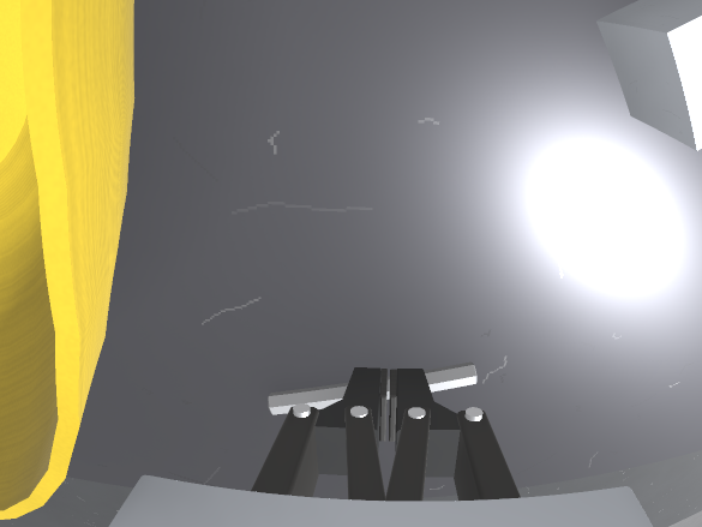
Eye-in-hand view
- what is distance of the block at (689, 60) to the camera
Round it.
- The block at (689, 60) lies at roughly 0.07 m from the camera.
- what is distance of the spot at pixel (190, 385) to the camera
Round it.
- The spot at pixel (190, 385) lies at roughly 0.15 m from the camera.
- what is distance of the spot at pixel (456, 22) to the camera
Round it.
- The spot at pixel (456, 22) lies at roughly 0.10 m from the camera.
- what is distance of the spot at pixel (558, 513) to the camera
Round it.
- The spot at pixel (558, 513) lies at roughly 0.06 m from the camera.
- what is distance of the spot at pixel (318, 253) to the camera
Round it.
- The spot at pixel (318, 253) lies at roughly 0.13 m from the camera.
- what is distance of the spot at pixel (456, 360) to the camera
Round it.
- The spot at pixel (456, 360) lies at roughly 0.15 m from the camera.
